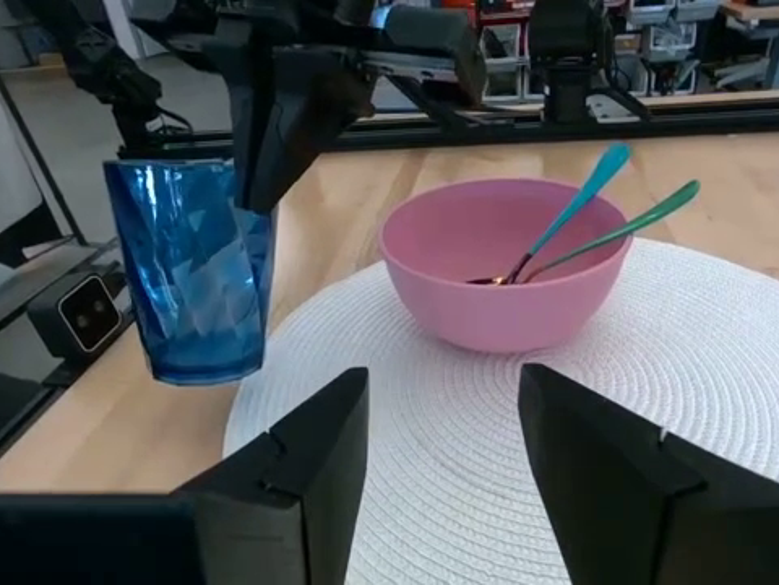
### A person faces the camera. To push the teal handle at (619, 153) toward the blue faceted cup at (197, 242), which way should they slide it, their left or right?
Right.

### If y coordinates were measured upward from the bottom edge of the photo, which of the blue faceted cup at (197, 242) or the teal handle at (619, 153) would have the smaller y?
The blue faceted cup.

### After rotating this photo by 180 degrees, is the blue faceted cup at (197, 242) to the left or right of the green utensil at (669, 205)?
Right.

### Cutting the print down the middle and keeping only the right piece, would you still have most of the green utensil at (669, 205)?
Yes.

